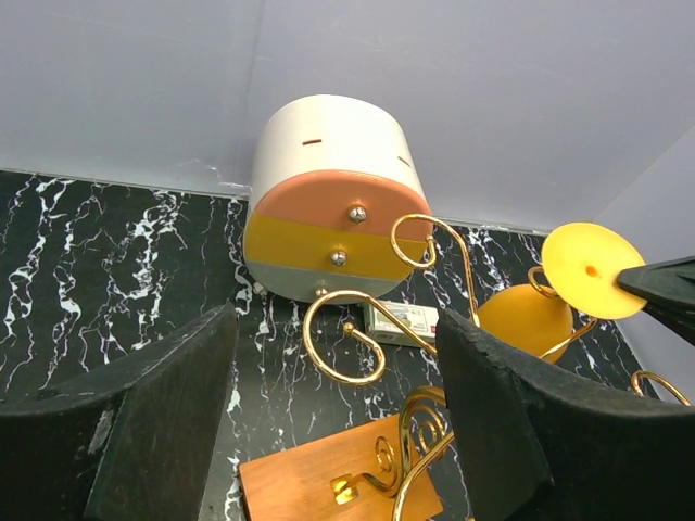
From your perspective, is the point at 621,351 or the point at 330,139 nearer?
the point at 330,139

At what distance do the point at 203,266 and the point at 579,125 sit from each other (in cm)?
68.4

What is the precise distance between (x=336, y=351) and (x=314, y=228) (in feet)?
0.646

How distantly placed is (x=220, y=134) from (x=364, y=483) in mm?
535

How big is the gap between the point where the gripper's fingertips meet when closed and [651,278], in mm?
249

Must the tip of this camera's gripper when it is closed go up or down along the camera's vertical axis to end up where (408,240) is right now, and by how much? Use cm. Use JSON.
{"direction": "up", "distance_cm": 4.7}

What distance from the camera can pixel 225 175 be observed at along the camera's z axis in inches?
28.60

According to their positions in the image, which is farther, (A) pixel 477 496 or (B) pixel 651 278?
(B) pixel 651 278

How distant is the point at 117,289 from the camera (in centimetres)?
56.3

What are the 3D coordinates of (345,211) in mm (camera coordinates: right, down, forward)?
(7, -59, 479)

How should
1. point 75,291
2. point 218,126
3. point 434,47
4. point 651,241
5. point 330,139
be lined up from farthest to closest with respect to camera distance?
point 651,241, point 218,126, point 434,47, point 75,291, point 330,139

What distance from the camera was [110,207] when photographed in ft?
2.110

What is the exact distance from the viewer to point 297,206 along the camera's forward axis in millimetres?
468

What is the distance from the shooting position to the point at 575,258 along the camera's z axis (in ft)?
0.978

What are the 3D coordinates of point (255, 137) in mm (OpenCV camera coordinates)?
(-134, -202, 680)

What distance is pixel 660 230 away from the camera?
2.618ft

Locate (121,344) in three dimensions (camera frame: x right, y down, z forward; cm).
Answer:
(-26.9, 10.0, 51.9)

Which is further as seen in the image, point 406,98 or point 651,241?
point 651,241

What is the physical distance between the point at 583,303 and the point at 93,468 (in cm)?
29.5

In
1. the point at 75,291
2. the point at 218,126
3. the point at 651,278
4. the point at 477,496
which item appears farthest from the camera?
the point at 218,126

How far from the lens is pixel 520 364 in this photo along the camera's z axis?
0.092 meters

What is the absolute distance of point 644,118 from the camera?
74.6cm

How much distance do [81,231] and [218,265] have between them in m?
0.197

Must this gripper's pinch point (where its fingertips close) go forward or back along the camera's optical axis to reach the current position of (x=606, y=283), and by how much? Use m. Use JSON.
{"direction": "forward", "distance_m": 0.140}

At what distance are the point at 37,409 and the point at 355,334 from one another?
0.166m

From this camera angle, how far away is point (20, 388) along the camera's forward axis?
458 millimetres

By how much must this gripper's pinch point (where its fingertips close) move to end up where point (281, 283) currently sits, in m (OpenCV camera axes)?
(-0.076, 0.009, 0.424)
